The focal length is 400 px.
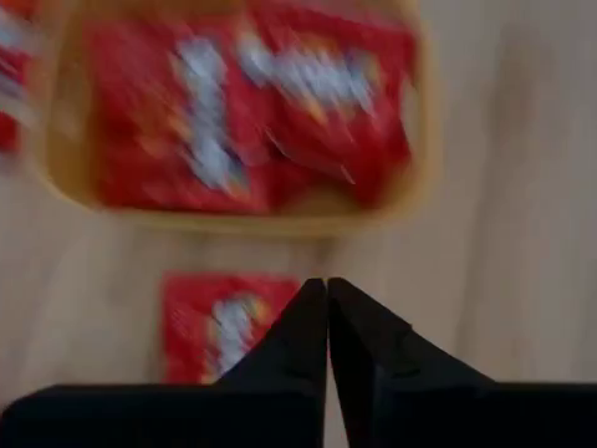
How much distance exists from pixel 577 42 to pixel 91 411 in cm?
31.1

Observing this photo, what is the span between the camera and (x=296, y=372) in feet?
0.195

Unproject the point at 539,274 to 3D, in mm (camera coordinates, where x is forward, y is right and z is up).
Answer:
(218, 128, -27)

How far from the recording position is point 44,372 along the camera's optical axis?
185 millimetres

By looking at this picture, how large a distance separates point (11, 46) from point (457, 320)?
0.877ft

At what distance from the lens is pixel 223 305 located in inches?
7.78

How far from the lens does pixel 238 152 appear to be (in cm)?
16.2

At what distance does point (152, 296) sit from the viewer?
19.6 cm

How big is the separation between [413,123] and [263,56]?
6.9 cm

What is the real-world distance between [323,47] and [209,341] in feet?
0.465

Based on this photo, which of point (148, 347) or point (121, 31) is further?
point (148, 347)

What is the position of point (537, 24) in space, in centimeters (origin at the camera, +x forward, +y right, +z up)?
(24.8, 14.5, 12.1)

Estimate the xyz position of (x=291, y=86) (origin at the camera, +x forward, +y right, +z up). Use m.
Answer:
(0.159, -0.003, 0.054)

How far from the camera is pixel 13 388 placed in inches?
7.17

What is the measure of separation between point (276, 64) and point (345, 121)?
35 millimetres

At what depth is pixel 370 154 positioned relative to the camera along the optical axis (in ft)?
0.548

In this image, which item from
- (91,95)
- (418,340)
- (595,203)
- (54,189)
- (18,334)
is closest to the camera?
(418,340)

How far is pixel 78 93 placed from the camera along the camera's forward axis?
0.532ft

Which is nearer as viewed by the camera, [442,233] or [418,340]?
[418,340]

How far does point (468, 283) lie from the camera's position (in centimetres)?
21.3

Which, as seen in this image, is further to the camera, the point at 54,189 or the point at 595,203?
the point at 595,203

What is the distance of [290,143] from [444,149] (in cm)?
10.5

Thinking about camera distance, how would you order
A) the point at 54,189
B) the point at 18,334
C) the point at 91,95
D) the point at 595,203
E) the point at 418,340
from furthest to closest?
the point at 595,203 > the point at 18,334 > the point at 91,95 > the point at 54,189 > the point at 418,340
